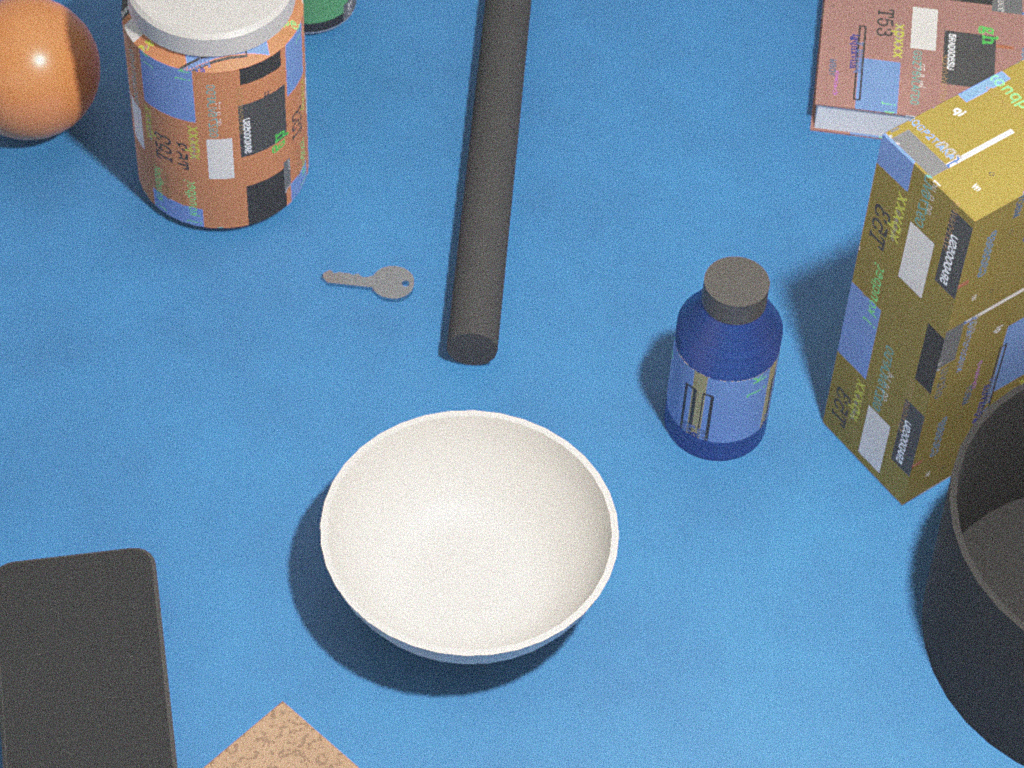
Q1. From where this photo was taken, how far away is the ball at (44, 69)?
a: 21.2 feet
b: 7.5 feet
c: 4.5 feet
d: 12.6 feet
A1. c

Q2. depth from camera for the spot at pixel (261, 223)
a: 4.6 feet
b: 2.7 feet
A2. a

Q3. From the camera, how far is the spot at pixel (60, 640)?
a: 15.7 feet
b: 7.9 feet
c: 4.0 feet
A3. c

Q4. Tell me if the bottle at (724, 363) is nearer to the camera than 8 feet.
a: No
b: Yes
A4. b

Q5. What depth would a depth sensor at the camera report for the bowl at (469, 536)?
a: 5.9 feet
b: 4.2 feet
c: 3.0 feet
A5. b

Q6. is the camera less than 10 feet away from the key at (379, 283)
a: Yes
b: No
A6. a

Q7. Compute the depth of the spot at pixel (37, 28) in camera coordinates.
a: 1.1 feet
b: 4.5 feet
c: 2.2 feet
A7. b

